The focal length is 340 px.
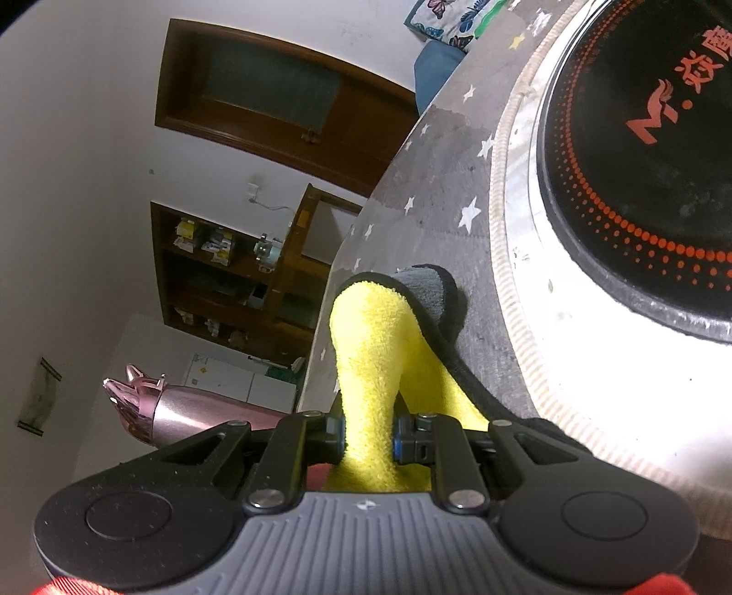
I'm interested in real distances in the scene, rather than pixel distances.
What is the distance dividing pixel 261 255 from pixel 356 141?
51.13 inches

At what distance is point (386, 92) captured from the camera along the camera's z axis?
2.120 m

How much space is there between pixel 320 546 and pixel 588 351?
0.156 m

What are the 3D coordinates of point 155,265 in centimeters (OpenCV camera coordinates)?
(-270.1, -78.3, 379.4)

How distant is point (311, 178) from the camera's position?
8.913 feet

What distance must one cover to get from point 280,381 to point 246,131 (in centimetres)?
360.9

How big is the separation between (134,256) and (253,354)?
2326 mm

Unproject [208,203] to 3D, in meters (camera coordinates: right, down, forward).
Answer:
(-1.561, -1.214, 3.010)

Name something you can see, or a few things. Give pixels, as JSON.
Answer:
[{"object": "yellow cloth", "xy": [371, 348]}]

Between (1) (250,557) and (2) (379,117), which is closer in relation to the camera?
(1) (250,557)

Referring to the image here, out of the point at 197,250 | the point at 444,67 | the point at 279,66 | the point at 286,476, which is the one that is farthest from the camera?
the point at 197,250

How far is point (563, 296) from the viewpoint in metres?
0.174

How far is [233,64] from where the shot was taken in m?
2.037

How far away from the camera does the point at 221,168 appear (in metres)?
2.659

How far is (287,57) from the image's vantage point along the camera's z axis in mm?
2015

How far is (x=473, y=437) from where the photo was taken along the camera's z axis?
0.294 ft

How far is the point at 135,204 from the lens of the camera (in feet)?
9.864

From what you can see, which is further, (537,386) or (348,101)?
(348,101)
